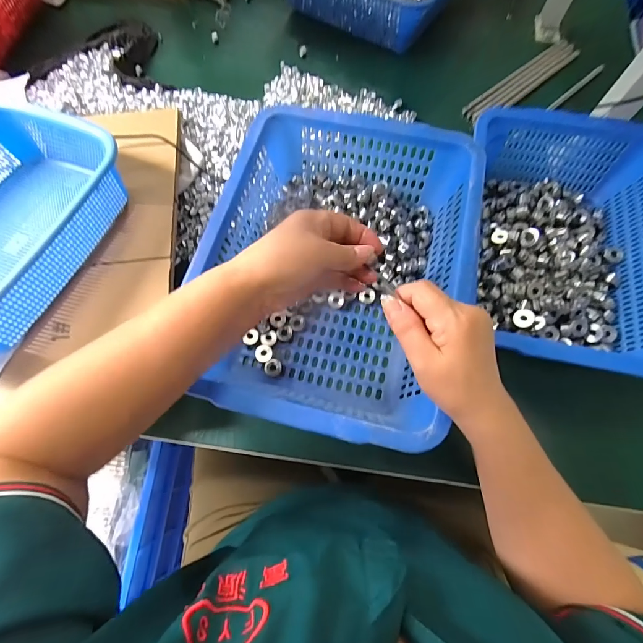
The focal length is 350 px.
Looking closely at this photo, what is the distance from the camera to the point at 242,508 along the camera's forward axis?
0.482m

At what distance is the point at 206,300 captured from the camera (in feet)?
0.838

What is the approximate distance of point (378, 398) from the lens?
410 millimetres

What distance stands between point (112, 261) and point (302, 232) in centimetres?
27.0

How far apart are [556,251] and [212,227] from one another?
39.2cm

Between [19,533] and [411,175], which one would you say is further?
[411,175]

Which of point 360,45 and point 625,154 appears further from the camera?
point 360,45

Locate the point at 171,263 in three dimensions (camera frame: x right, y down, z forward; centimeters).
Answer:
(-17.8, -6.9, 41.6)

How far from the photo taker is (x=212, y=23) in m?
0.646

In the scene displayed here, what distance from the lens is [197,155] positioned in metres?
0.495

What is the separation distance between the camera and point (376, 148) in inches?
17.10

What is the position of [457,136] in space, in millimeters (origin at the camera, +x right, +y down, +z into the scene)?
(161, -219, 415)

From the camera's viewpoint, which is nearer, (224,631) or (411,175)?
(224,631)

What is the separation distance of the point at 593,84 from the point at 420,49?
0.296m

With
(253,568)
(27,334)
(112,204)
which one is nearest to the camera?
(253,568)

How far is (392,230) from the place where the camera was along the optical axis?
0.436m

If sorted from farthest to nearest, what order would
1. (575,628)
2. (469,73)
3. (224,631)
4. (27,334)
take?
1. (469,73)
2. (27,334)
3. (575,628)
4. (224,631)

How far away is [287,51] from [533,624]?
79.6 cm

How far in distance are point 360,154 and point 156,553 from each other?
86.7cm

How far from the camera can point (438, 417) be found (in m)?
0.299

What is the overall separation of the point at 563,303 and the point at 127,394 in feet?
1.442

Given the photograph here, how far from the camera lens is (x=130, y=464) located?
737mm

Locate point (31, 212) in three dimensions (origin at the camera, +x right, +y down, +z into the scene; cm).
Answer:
(-36.2, -13.5, 43.8)
